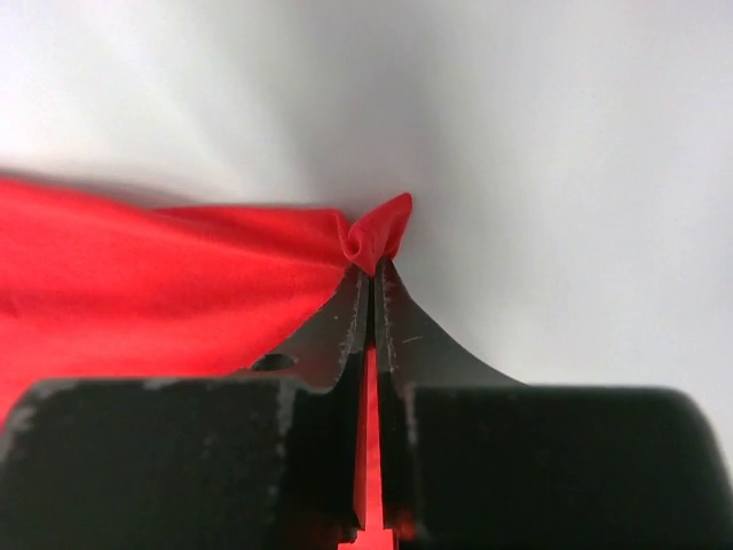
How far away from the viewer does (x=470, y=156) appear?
0.152 m

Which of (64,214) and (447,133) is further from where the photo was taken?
(64,214)

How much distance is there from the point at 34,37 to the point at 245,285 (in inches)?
5.29

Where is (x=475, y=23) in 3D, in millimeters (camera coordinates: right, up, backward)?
(33, 77, -139)

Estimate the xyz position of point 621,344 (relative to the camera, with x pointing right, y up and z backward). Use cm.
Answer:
(9.1, -2.8, -15.9)

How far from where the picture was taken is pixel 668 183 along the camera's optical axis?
0.139 meters

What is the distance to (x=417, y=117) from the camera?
153 mm

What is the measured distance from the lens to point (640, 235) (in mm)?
145

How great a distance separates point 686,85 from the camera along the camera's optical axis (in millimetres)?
129

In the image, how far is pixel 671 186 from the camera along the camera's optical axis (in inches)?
5.45

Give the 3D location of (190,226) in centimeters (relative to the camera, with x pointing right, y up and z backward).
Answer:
(-8.1, 1.8, -19.5)

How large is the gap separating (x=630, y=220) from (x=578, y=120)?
0.122 feet

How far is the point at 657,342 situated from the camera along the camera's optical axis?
15.5cm

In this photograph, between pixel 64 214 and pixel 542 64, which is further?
pixel 64 214

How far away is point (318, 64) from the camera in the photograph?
15.6cm

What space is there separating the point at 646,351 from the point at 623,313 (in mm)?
17

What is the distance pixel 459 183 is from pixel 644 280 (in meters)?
0.072

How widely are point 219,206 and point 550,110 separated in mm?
132

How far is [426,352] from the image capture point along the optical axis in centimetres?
8.3

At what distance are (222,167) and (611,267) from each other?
0.152 metres
